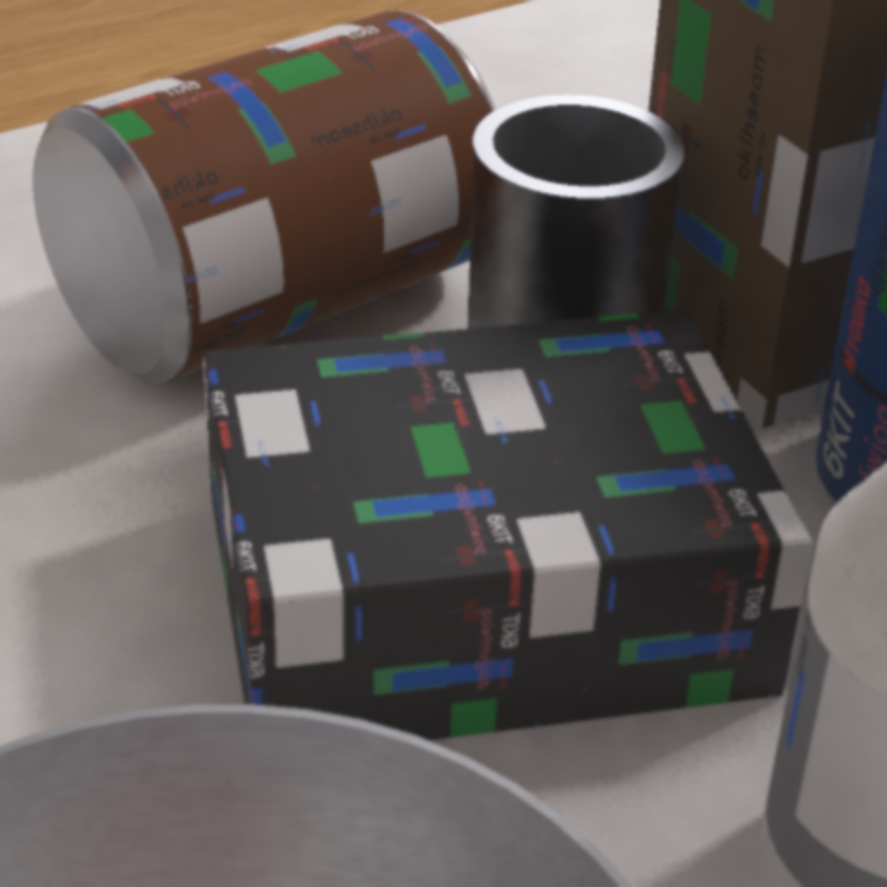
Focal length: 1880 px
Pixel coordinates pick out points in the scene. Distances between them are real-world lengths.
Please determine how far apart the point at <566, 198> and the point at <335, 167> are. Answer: About 6.3 centimetres
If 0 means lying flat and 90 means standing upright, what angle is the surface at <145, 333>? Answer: About 90°
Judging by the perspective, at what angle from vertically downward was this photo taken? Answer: About 53°
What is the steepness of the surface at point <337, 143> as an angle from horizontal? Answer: About 47°
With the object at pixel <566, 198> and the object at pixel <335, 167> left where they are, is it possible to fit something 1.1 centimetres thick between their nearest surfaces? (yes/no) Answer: No
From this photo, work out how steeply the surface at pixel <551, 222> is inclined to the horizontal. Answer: About 90°
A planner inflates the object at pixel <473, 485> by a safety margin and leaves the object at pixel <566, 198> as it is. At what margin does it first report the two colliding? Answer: About 1.9 centimetres
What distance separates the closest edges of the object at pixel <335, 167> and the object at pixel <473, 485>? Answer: About 2.9 centimetres
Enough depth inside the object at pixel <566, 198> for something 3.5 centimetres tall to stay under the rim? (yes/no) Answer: Yes
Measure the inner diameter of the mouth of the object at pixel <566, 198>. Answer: About 4.4 centimetres
